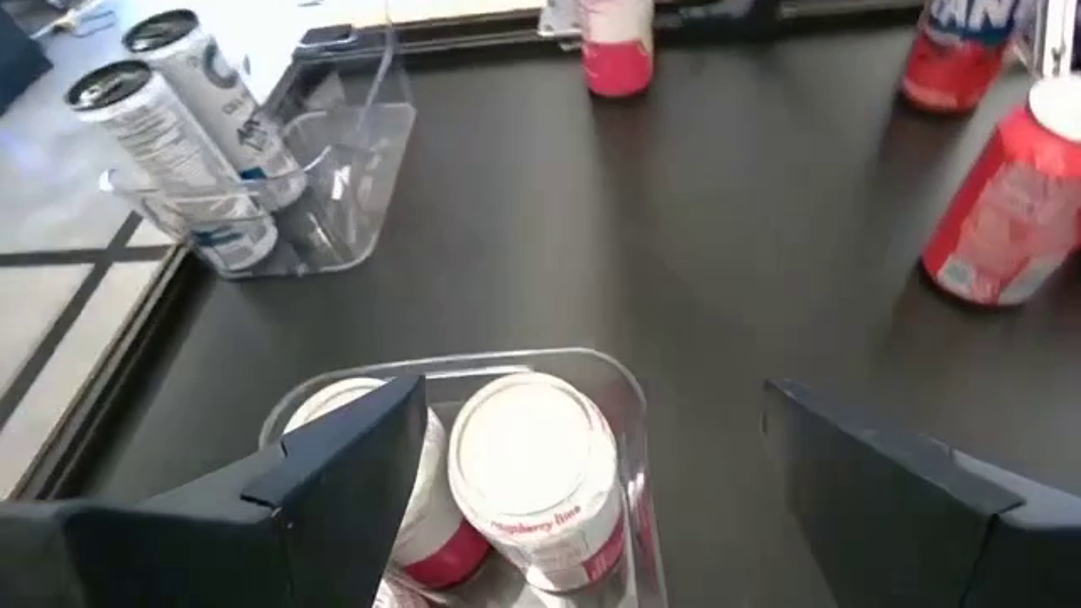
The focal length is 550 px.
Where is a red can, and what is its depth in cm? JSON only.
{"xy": [620, 39], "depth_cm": 50.2}
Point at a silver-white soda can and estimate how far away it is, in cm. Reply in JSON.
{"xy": [441, 549], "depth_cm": 24.0}
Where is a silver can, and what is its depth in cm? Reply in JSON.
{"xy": [166, 39], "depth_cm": 38.1}
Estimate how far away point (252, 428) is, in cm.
38.1
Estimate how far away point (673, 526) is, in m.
0.301
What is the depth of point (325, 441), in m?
0.074
